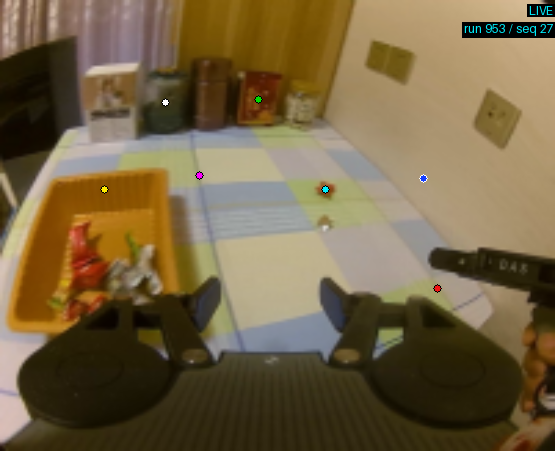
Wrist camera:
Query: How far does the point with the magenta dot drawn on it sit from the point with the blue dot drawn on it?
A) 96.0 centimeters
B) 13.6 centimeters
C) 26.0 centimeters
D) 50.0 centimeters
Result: D
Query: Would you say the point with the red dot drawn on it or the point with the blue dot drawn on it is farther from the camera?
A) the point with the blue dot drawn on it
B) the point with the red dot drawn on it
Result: A
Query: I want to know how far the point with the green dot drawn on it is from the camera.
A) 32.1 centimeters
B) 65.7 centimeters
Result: B
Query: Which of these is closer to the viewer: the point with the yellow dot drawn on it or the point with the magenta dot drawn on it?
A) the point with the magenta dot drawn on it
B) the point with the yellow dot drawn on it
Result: B
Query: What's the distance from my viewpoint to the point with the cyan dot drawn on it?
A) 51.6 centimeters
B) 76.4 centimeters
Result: A
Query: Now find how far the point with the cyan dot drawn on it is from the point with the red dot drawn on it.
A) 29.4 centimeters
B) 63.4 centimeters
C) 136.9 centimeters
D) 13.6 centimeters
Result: A
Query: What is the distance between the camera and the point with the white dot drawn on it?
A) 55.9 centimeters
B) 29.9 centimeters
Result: A
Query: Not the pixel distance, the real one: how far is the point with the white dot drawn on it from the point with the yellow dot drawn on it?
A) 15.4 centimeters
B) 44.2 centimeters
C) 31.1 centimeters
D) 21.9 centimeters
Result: C
